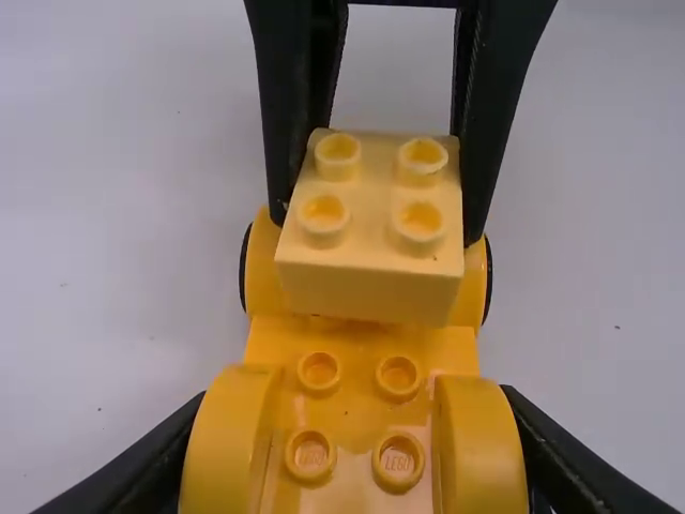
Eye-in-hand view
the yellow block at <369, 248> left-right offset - Right by 3 millimetres.
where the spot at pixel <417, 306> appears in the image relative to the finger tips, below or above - Above.
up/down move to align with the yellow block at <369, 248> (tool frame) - Up by 41 millimetres.
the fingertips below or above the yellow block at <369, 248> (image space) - Below.
